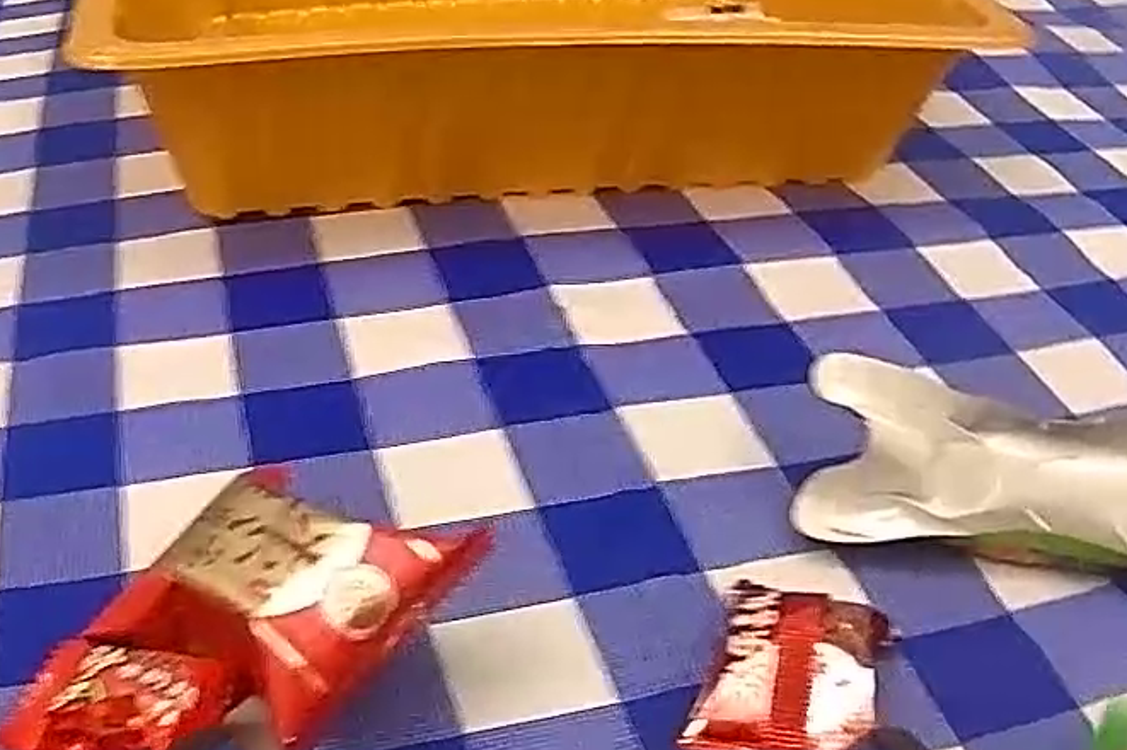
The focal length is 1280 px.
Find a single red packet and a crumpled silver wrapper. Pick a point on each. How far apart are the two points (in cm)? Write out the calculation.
Single red packet: at (786, 684), depth: about 21.1 cm
Crumpled silver wrapper: at (1059, 479), depth: about 24.5 cm
Gap in the image plane: about 7.2 cm
Depth gap = 24.5 - 21.1 = 3.4 cm
Straight-line distance = sqrt(gap in the image plane^2 + depth gap^2) = sqrt(7.2^2 + 3.4^2) = 8.0 cm
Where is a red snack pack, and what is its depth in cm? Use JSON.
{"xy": [317, 599], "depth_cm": 19.9}
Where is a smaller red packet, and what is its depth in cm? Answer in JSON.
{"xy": [113, 701], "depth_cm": 19.5}
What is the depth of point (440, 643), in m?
0.234
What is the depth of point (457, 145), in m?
0.350
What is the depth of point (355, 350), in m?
0.307
